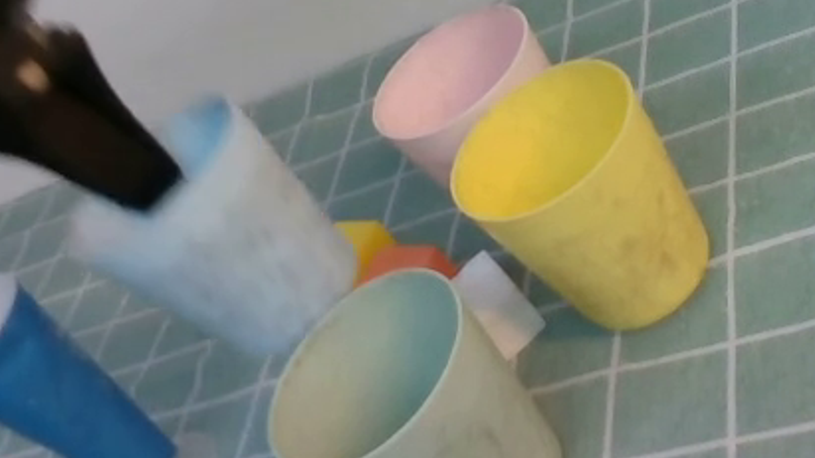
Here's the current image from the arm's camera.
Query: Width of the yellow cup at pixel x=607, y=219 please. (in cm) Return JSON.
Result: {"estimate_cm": 7.2}
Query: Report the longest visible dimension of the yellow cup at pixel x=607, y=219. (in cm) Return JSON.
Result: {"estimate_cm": 10.7}
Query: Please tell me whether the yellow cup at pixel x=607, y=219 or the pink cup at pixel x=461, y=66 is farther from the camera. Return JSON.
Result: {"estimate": "pink cup"}
